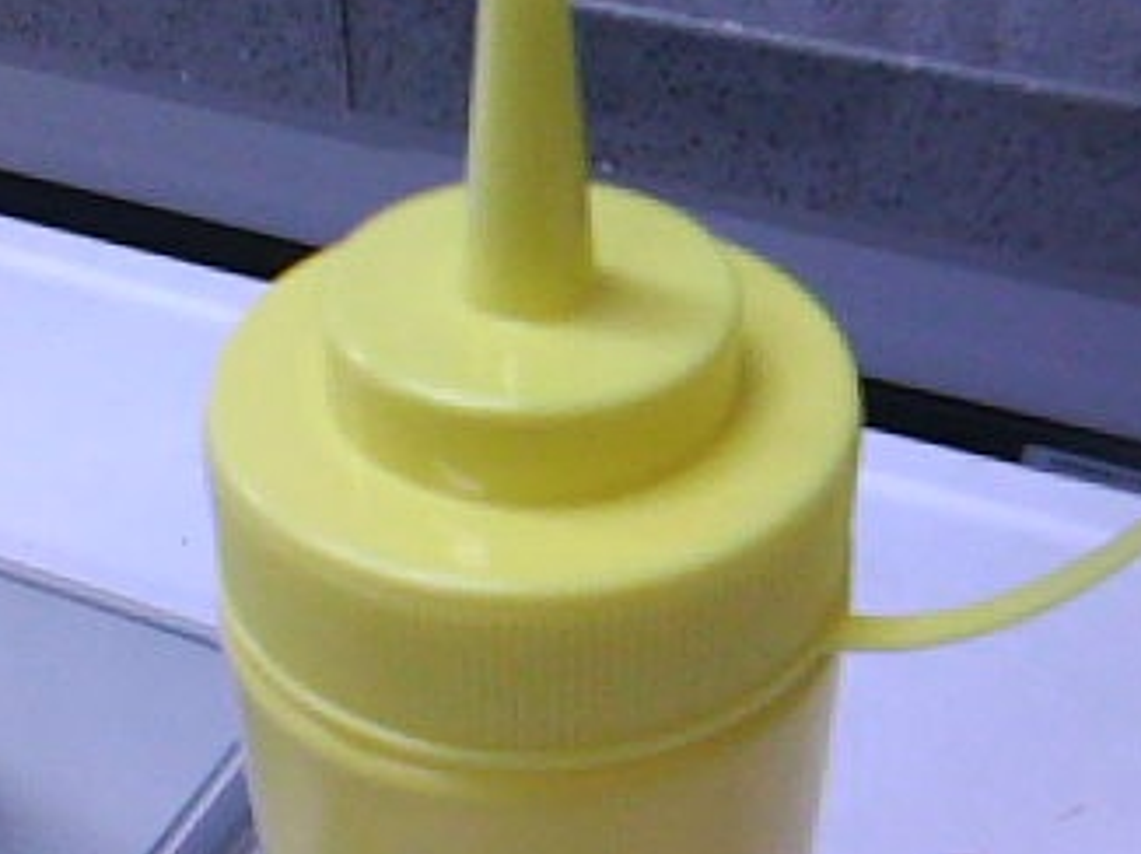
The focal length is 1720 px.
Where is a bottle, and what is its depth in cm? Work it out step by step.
Position in the image: (530, 789)
Endpoints: (248, 734), (893, 620)
Apparent span = sqrt((893 - 248)^2 + (734 - 620)^2) = 655 px
True span ≈ 6.3 cm
Depth = focal length * true span / apparent span = 1720 * 6.3 / 655 = 16.5 cm
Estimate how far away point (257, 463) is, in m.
0.152
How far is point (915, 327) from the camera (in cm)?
40.6
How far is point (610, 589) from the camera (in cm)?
14.4
